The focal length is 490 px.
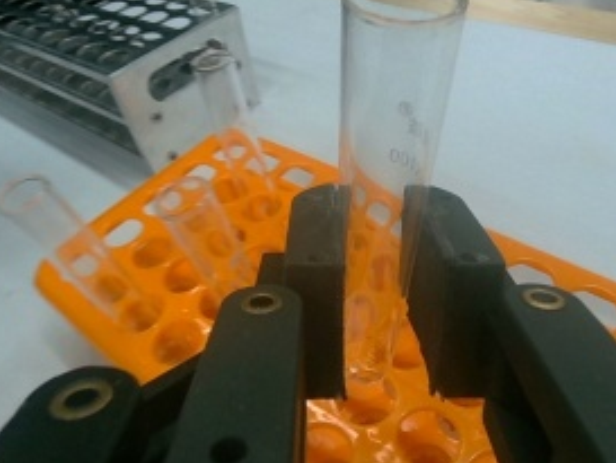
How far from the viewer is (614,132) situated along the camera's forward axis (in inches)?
11.32

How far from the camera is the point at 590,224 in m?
0.24

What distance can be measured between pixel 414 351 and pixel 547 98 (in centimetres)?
24.4

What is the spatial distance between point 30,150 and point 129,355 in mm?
269

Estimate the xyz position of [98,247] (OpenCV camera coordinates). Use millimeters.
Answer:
(-66, 5, 160)

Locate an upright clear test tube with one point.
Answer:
[400,98]

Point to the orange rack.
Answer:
(587,296)

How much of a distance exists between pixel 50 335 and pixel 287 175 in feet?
0.47

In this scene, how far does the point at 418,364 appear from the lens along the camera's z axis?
15.8 cm

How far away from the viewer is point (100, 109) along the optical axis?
317 millimetres

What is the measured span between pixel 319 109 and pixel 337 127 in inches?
1.09

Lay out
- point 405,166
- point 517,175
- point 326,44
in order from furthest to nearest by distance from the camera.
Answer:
point 326,44 → point 517,175 → point 405,166

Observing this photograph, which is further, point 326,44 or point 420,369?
point 326,44

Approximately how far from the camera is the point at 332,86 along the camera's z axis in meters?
0.38

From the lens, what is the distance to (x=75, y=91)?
33.4 cm

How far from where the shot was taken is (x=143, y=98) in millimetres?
297

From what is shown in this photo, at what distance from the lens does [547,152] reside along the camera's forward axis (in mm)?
285

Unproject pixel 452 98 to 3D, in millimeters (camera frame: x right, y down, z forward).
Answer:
(102, -94, 339)

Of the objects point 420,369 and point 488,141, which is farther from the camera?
point 488,141
